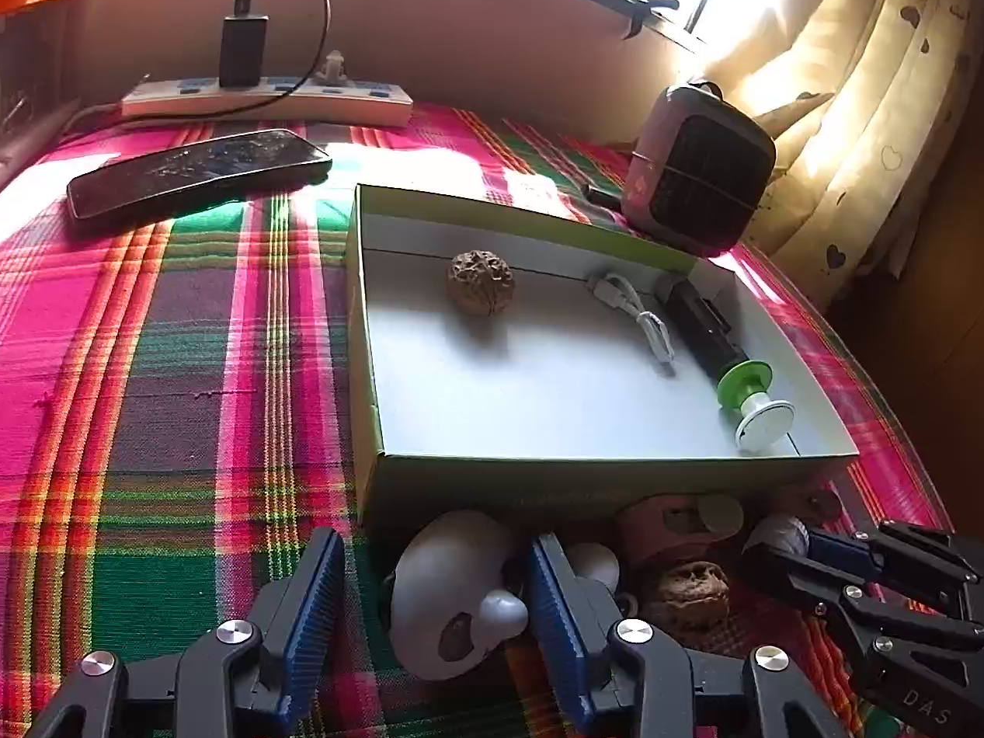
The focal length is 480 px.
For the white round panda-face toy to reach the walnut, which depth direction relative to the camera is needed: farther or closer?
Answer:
Farther.
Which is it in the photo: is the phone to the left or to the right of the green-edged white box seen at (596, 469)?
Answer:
Left.
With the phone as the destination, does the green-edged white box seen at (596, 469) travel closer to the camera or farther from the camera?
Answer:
Farther.
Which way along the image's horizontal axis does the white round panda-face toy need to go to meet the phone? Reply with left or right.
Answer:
Left.
